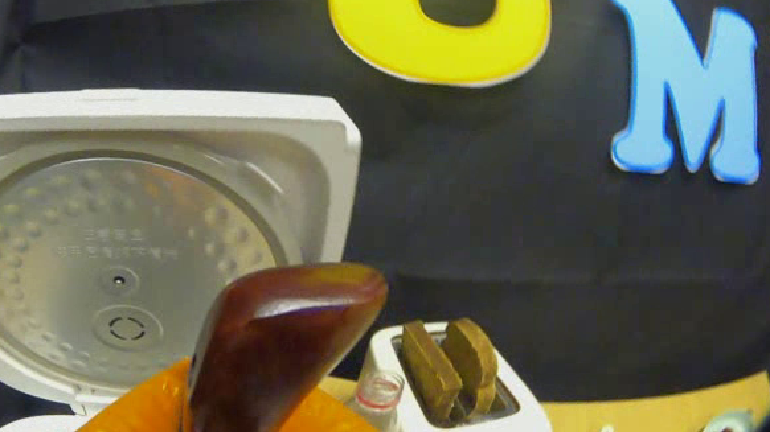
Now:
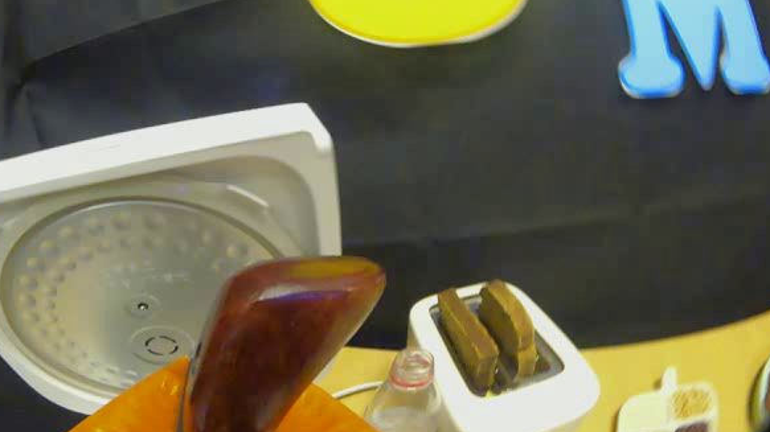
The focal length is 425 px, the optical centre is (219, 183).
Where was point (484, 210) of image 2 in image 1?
[454, 252]
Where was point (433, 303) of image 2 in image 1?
[396, 333]
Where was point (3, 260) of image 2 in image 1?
out of view
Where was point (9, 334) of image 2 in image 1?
out of view
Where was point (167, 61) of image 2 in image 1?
[173, 50]
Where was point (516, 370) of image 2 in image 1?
[473, 406]
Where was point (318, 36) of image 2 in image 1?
[330, 53]
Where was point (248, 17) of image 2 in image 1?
[265, 22]
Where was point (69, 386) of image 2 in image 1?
[12, 358]
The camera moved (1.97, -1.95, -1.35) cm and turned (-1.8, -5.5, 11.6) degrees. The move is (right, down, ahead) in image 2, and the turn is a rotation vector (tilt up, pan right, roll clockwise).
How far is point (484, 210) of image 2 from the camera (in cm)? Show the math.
Match in image 1: (454, 252)
Lens distortion: too large to triangulate
Estimated depth ~ 43.4 cm
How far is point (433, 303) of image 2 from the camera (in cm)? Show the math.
Match in image 1: (396, 333)
Lens distortion: too large to triangulate
Estimated depth ~ 33.2 cm
